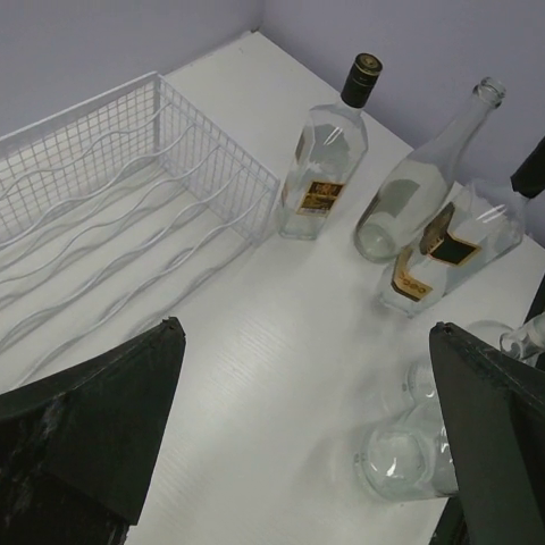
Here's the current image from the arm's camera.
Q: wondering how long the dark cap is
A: 0.051 metres
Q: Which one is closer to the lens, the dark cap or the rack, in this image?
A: the dark cap
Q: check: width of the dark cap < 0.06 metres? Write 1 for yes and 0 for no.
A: 1
